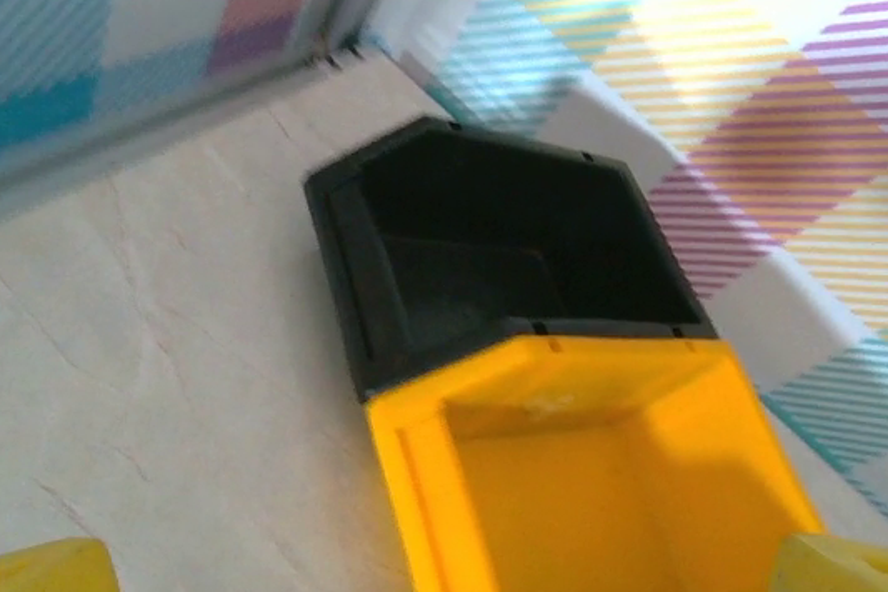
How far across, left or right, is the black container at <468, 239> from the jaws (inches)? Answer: With respect to the gripper tips, the lateral displacement of the black container at <468, 239> is 0.8in right.
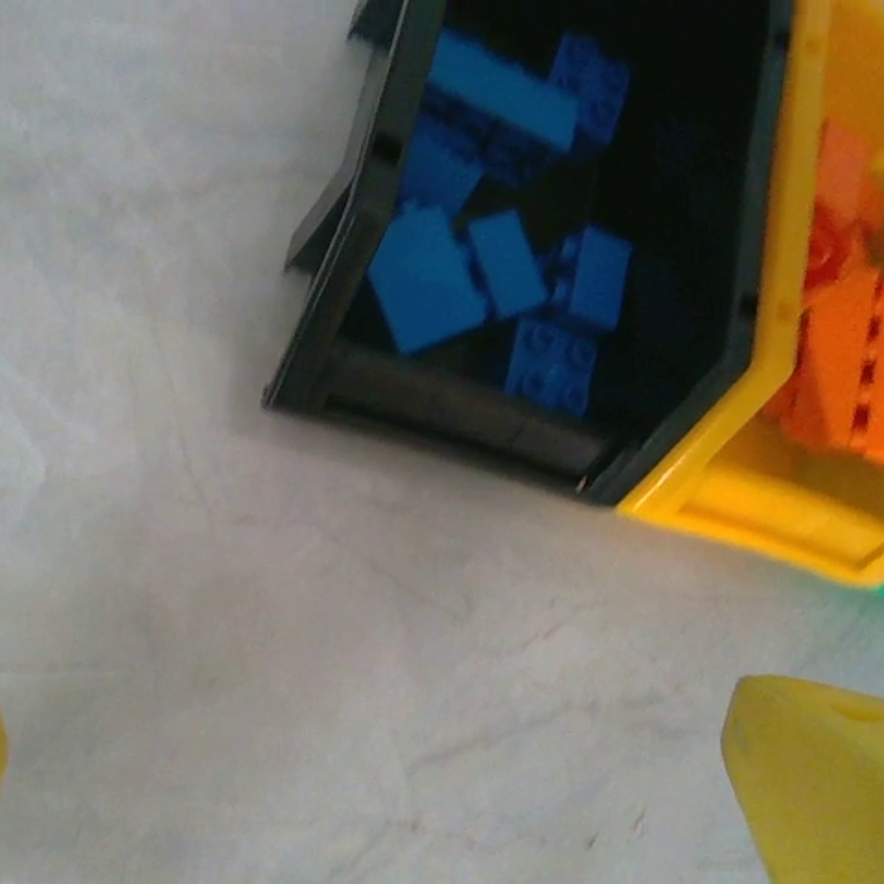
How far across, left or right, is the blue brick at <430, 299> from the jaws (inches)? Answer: With respect to the gripper tips, the lateral displacement of the blue brick at <430, 299> is 0.8in right.
